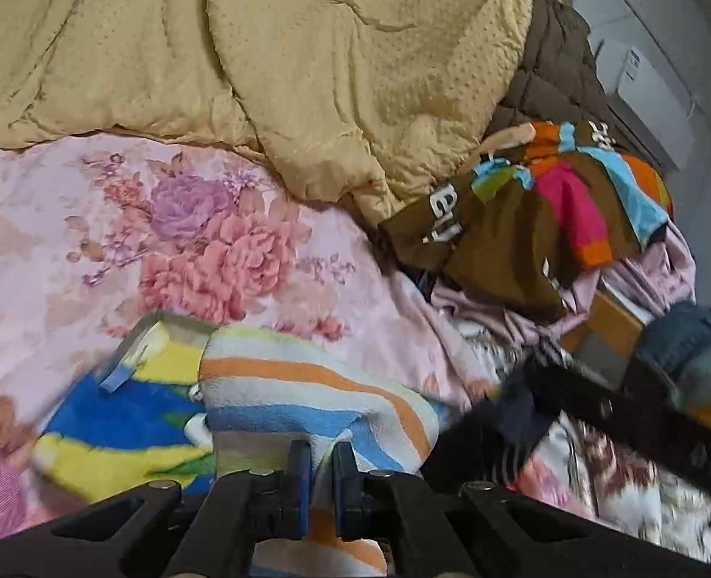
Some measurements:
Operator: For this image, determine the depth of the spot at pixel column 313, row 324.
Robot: around 22.4 in
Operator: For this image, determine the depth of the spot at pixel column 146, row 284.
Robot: around 19.2 in
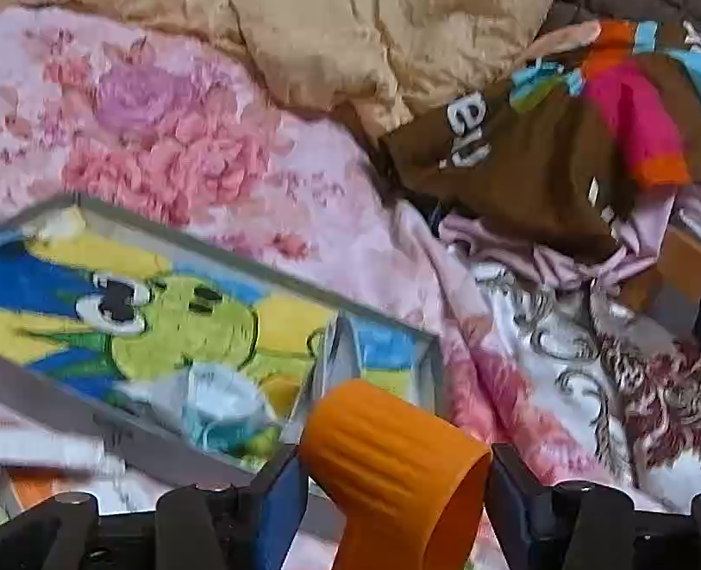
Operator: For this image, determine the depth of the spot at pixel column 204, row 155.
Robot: around 27.8 in
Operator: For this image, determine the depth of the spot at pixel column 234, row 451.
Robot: around 13.9 in
